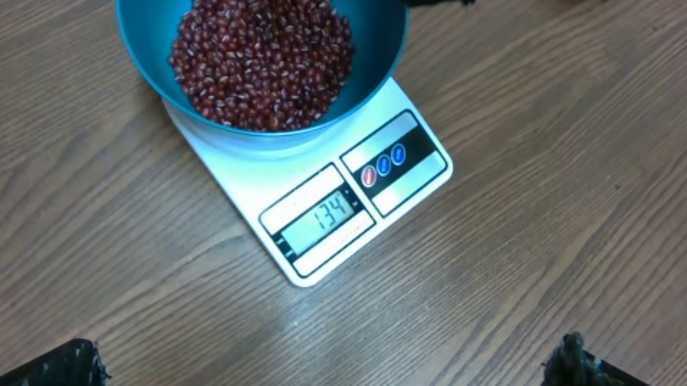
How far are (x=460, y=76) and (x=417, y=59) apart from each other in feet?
0.128

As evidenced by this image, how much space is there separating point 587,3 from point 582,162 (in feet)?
0.504

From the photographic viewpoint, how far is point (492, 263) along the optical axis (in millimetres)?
363

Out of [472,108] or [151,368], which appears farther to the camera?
[472,108]

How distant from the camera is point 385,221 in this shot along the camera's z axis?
13.43 inches

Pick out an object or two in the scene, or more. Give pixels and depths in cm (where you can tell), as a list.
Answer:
- bowl (150, 58)
- scale (329, 215): 33.2 cm

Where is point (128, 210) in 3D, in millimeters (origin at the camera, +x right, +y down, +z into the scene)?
(-153, 12, 328)

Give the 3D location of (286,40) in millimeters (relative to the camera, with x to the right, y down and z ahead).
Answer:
(-38, -102, 314)

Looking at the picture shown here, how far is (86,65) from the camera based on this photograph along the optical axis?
346mm

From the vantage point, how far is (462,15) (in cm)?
40.7

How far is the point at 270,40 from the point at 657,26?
0.366 meters

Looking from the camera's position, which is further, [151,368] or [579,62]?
[579,62]

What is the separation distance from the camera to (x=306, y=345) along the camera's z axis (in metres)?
0.327

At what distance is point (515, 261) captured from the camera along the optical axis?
0.366m

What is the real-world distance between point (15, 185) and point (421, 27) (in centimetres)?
33.5

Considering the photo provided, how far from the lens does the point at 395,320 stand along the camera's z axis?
13.43 inches

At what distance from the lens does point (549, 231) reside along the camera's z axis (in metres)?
0.377

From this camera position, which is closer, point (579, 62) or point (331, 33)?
point (331, 33)
